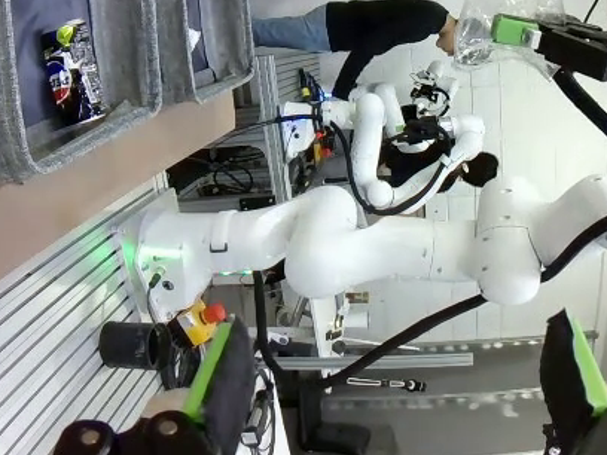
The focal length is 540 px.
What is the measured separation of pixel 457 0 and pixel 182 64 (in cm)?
307.9

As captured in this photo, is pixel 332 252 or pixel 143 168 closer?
pixel 143 168

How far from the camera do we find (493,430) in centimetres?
328.1

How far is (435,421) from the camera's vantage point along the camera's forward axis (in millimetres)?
3434

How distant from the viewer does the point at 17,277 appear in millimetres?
666

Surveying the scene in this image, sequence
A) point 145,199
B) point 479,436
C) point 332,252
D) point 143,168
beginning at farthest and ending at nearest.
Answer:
point 479,436
point 145,199
point 332,252
point 143,168

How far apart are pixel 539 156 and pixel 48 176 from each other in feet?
11.776

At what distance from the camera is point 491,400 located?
138.06 inches

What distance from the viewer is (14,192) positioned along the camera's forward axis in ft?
1.615

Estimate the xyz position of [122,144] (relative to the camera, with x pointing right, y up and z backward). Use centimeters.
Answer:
(-24.6, 10.8, -69.9)

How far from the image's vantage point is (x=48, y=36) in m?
0.506

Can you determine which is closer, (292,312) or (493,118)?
(292,312)

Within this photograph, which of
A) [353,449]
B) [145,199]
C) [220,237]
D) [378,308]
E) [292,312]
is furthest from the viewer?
[378,308]

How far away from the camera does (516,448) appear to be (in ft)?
10.224

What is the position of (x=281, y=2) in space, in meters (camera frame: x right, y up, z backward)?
(-0.174, 1.544, -3.507)

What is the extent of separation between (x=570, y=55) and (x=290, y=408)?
2.905 metres

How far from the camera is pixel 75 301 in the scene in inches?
31.48

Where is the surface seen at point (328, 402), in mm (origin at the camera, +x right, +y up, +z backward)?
(154, -1236, -3691)

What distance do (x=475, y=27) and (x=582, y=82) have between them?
11.057ft

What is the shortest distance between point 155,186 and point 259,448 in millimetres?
655

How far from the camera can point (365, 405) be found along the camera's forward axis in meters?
3.634

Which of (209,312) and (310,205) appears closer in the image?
(310,205)

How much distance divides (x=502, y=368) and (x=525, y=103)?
194.9 centimetres
